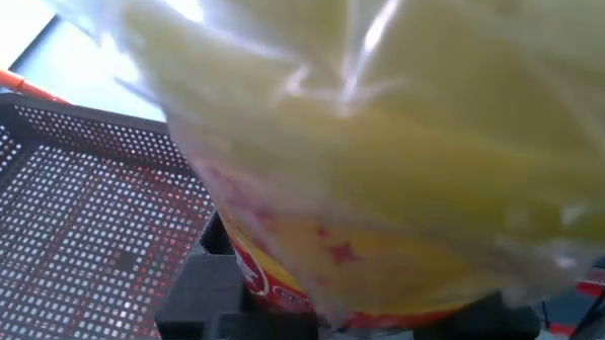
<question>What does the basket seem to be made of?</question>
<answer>It seems to be made of dark plastic.</answer>
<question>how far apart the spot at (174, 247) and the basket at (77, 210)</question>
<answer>approx. 14.6 centimetres</answer>
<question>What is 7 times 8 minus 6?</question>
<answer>It's 50.</answer>
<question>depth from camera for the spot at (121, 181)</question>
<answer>approx. 46.4 centimetres</answer>
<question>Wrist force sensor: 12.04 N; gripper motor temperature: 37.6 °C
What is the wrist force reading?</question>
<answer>12.04 N</answer>
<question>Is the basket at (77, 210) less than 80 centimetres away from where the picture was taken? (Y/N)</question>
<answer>Y</answer>
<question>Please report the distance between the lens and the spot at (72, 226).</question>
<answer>approx. 43.8 centimetres</answer>
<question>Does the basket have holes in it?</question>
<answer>Yes, lots of small ones.</answer>
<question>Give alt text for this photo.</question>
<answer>A shiny yellow package with red markings fills the view close to the camera, with a dark perforated basket behind it.</answer>
